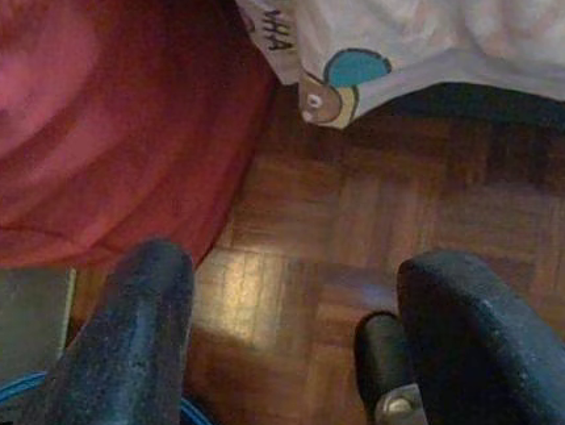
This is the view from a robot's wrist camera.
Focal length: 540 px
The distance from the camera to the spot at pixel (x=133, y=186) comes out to 0.438 m.
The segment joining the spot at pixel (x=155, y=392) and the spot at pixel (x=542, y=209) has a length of 0.693 m.
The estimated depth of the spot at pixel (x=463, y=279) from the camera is 0.084 m.
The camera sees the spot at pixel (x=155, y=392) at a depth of 0.062 m.
